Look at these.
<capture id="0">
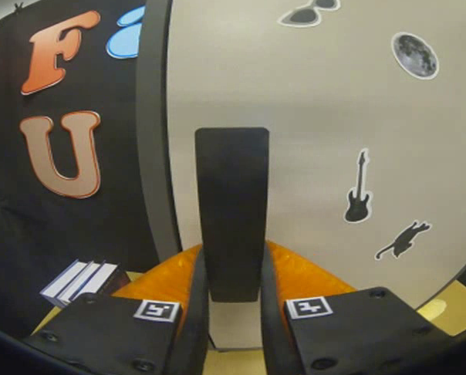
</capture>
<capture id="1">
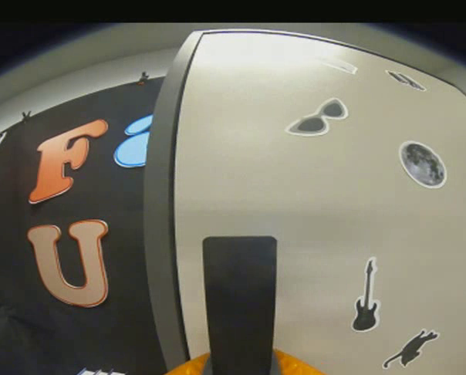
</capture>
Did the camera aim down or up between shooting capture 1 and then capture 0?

down

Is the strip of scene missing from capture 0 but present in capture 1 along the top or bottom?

top

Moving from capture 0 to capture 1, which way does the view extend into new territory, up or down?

up

